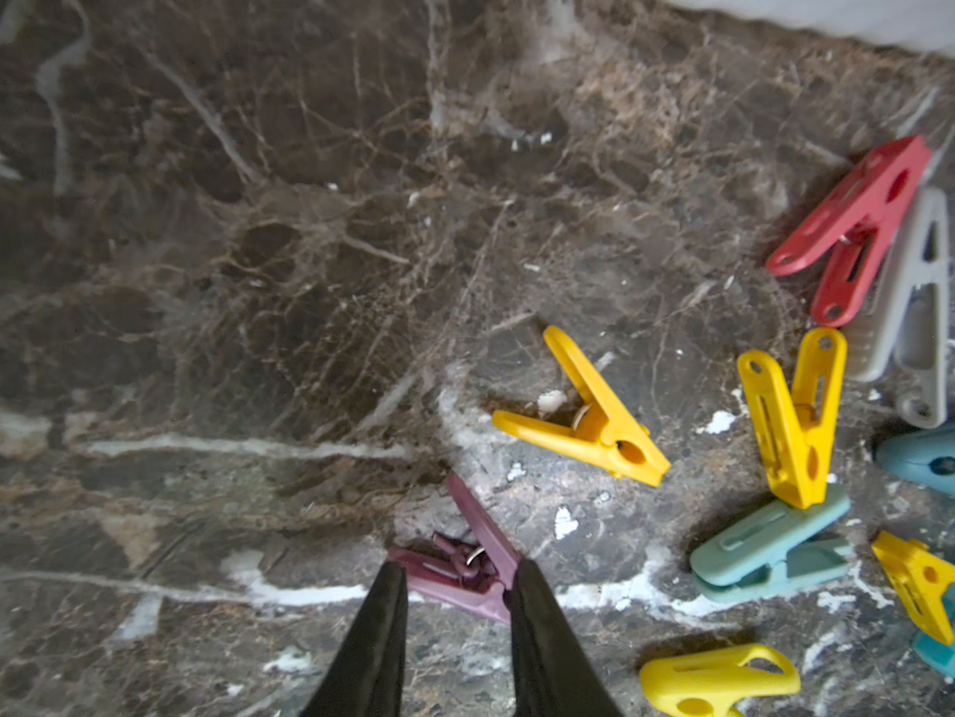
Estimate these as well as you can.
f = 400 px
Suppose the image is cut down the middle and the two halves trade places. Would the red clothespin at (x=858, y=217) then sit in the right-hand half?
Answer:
no
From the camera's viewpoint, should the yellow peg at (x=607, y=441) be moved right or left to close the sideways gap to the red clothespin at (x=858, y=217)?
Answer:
right
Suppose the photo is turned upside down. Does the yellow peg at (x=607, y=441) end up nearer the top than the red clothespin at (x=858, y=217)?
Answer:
yes
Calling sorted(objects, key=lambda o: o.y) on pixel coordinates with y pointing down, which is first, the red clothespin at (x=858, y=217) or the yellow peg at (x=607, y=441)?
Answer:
the red clothespin
